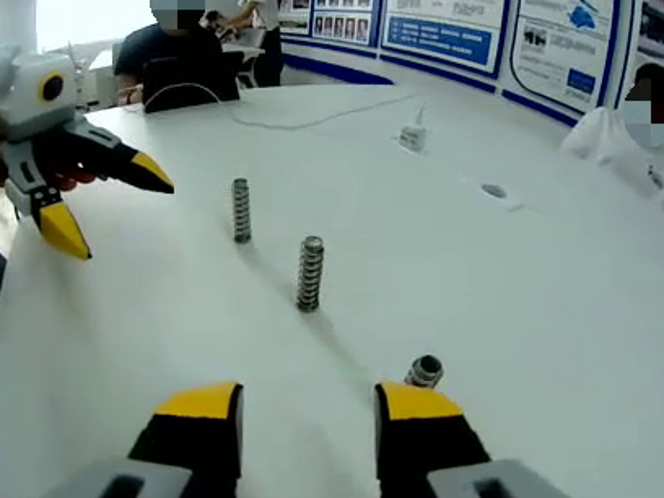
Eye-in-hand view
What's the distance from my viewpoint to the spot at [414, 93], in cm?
The camera is separated from the spot at [414, 93] by 105.7cm.
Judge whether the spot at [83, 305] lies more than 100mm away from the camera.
yes
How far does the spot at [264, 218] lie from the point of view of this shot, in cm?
Along the camera's viewing axis, the spot at [264, 218] is 33.4cm out.
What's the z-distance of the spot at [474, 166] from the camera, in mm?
The estimated depth of the spot at [474, 166] from the camera is 531mm.
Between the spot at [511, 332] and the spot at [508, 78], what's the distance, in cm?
The vector from the spot at [511, 332] to the spot at [508, 78] has a length of 223.8cm.
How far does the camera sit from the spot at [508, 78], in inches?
The range from the camera to the spot at [508, 78] is 72.6in.
